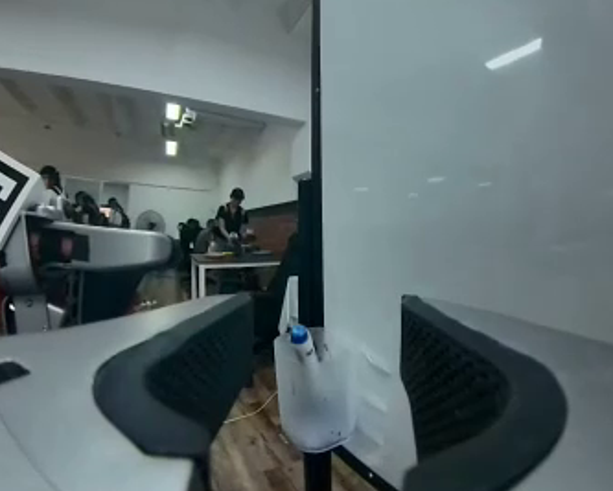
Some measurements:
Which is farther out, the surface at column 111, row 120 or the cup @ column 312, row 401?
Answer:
surface at column 111, row 120
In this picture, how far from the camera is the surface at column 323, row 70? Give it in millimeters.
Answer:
305
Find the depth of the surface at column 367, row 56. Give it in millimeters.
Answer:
230
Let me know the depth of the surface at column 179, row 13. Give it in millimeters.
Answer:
1897
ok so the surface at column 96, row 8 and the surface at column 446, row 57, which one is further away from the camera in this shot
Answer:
surface at column 96, row 8
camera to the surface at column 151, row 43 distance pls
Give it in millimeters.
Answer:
1872
